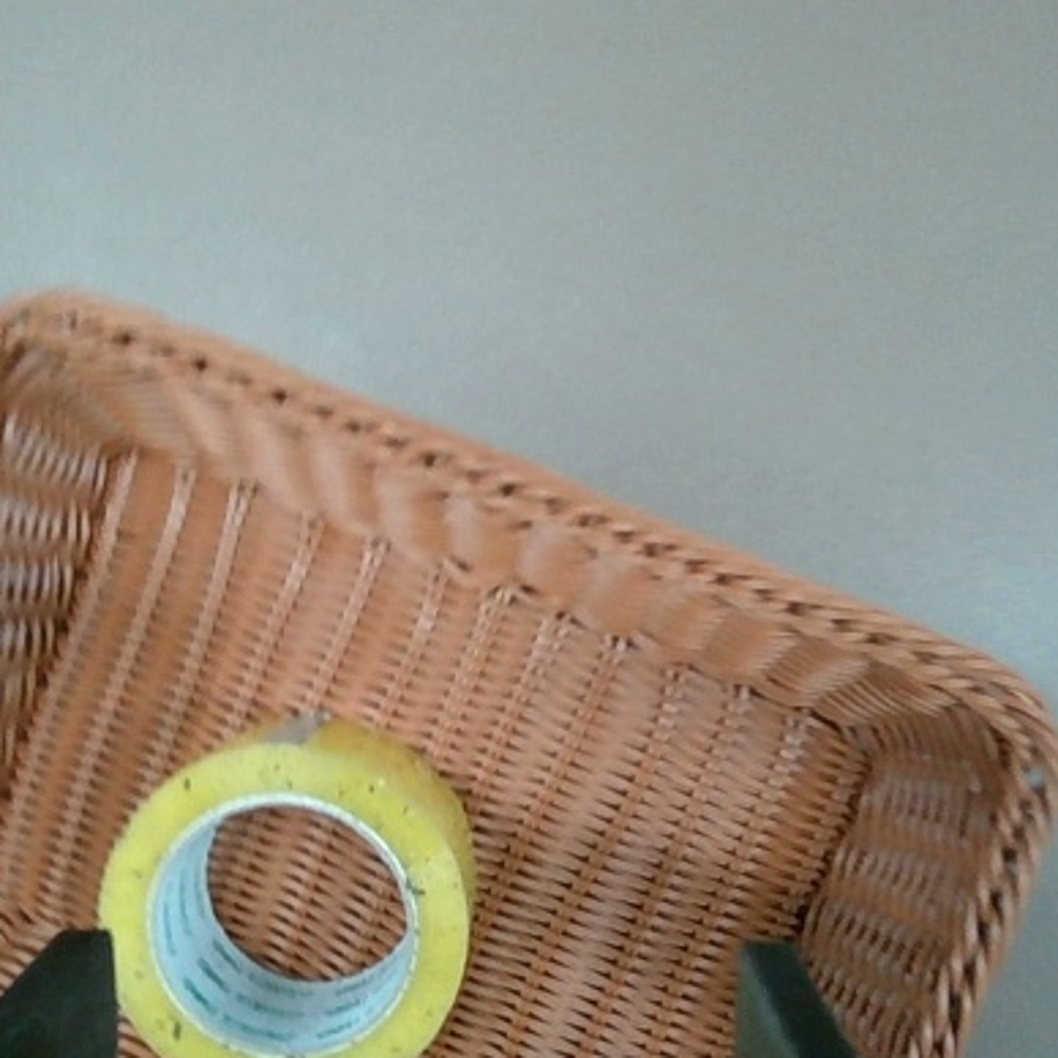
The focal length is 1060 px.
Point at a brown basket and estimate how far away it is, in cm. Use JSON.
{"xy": [162, 546], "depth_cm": 36.2}
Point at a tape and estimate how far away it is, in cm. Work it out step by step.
Position in the image: (263, 1037)
Opposite edges: (102, 912), (470, 912)
Span in pixels = 470 - 102 = 368 px
Physical span ≈ 11.2 cm
Depth = focal length × physical span / span in pixels = 1060 × 11.2 / 368 = 32.3 cm
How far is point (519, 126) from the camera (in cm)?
35.6
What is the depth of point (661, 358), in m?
0.358
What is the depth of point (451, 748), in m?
0.362
